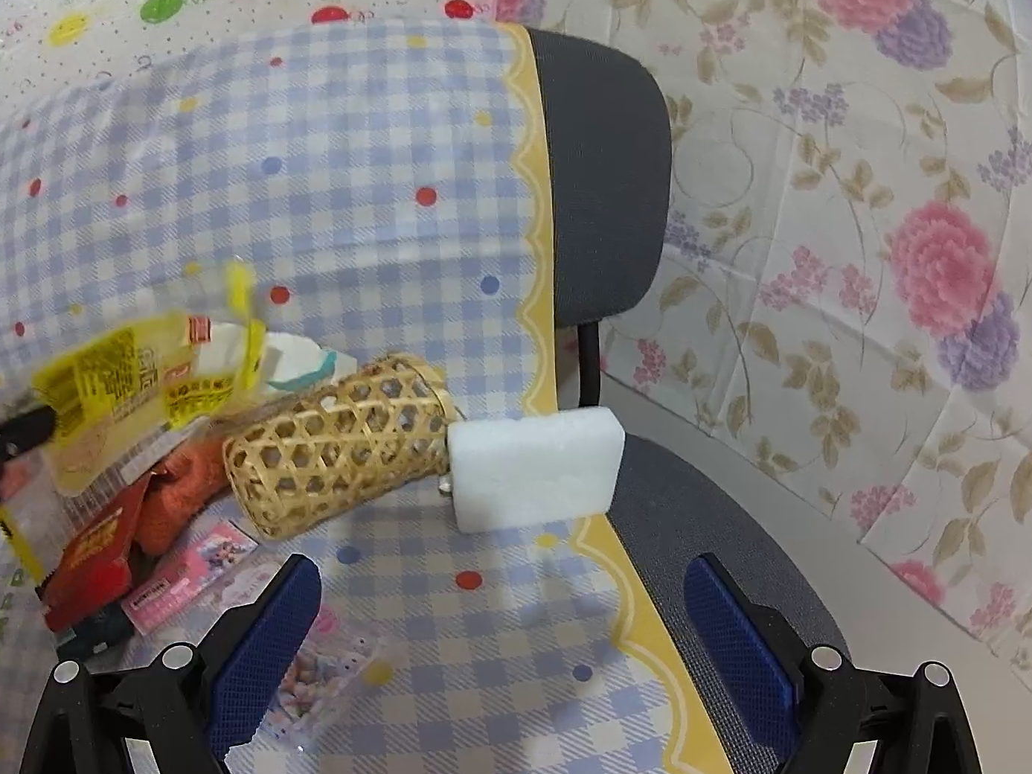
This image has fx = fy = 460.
Question: Find the true width of the woven basket. In inches, please. Format: JSON
Answer: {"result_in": 2.9}

Question: What is the real-world size of the white foam block at its longest? In inches, please. Format: JSON
Answer: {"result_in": 4.1}

